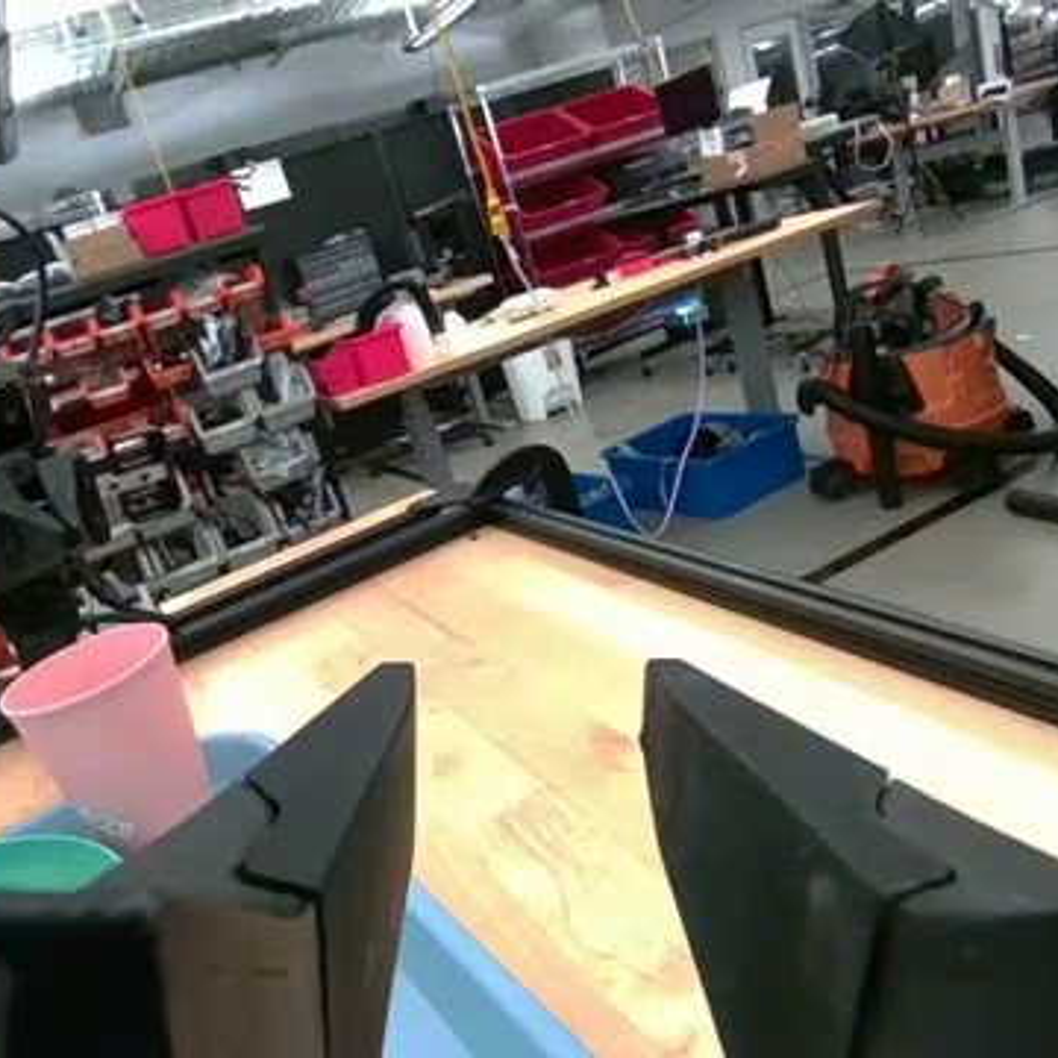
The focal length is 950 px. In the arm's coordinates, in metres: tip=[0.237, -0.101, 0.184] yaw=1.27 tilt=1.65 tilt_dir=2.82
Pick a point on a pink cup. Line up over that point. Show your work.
Pink cup: at (92, 706)
Where the gripper would land: below the picture
Offset right in the picture ≈ -0.196 m
Offset up in the picture ≈ 0.280 m
Picture right, in the arm's axes = (cos(yaw), sin(yaw)) = (cos(1.27), sin(1.27)) = (0.296, 0.955)
Picture up, in the arm's axes = (-sin(yaw), cos(yaw)) = (-0.955, 0.296)
Move = offset right * picture right + offset up * picture up = -0.196 * (0.296, 0.955) + 0.280 * (-0.955, 0.296) = (-0.325, -0.104) m
Target = tip + move = (0.237, -0.101) + (-0.325, -0.104) = (-0.088, -0.205) m
Distance to move = sqrt((-0.325)^2 + (-0.104)^2) = 0.341 m
Lined up before the move (within 0.02 m)? 0.341 >= 0.02, so no
